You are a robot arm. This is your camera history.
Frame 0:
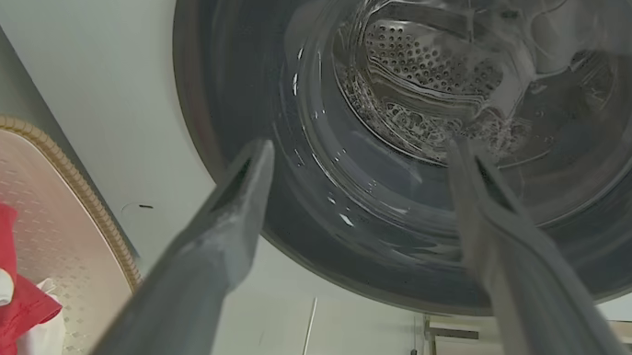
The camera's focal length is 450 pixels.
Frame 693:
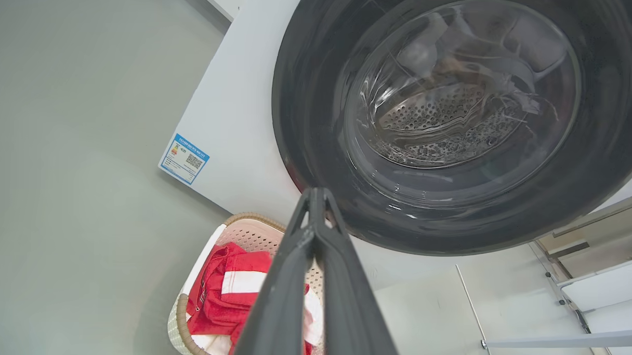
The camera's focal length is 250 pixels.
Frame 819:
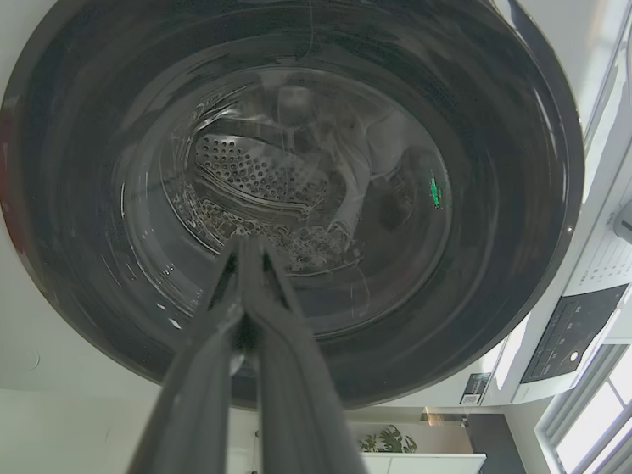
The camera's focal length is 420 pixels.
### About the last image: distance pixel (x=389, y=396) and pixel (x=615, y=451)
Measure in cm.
247.6 centimeters

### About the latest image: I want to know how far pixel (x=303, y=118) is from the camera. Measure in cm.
35.7 centimeters

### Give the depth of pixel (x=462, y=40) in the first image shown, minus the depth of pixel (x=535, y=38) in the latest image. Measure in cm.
8.7 centimeters

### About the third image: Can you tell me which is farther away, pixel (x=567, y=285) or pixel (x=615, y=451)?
Pixel (x=615, y=451)

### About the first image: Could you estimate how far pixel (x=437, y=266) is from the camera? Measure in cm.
48.8 centimeters

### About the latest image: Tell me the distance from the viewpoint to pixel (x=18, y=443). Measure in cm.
66.6 centimeters

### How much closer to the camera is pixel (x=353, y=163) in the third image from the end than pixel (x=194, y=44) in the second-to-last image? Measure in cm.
39.3 centimeters

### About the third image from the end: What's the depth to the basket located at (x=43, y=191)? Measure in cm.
43.8 centimeters

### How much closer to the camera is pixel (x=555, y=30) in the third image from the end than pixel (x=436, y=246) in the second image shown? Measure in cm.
14.3 centimeters

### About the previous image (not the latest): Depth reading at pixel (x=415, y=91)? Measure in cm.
36.9 centimeters

